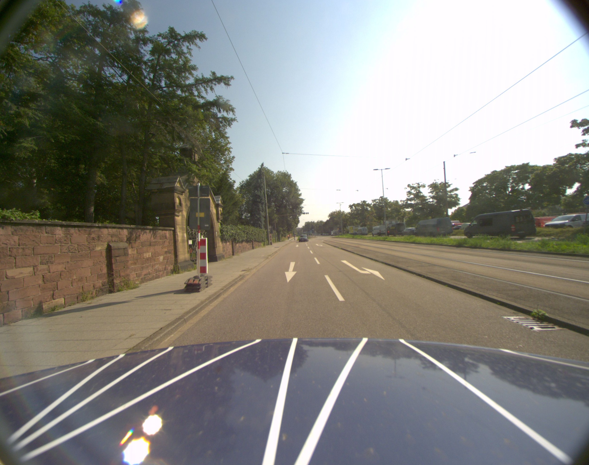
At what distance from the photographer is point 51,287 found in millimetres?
4431

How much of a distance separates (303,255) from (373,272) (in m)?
7.83

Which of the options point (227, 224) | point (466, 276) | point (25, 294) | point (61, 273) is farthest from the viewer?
point (227, 224)

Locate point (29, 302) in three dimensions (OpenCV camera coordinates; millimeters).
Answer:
(-5254, 1334, 4088)

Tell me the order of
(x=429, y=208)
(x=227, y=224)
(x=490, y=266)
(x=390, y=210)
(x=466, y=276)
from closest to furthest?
1. (x=466, y=276)
2. (x=490, y=266)
3. (x=227, y=224)
4. (x=429, y=208)
5. (x=390, y=210)

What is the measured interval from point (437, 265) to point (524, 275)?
2.84 meters

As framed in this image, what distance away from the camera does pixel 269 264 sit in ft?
38.4

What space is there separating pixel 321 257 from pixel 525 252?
10.6m

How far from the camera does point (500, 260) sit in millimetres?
9608

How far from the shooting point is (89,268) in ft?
17.3

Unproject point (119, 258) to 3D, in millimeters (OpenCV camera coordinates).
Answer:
(-5147, 684, 6037)

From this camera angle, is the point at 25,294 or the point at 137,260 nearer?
the point at 25,294

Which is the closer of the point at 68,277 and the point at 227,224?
the point at 68,277

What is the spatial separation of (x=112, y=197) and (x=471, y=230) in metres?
40.5

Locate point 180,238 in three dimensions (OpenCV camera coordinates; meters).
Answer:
(-5.15, 0.18, 9.24)

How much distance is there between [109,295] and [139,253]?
162 centimetres

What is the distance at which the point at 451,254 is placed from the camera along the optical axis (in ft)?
40.8

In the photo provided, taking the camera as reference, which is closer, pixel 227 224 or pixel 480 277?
pixel 480 277

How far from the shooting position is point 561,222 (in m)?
22.6

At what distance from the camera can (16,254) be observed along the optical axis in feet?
12.9

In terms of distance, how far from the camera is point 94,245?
5.43 metres

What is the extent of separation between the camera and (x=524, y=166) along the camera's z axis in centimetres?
4174

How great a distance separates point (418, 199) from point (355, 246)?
67.7 feet
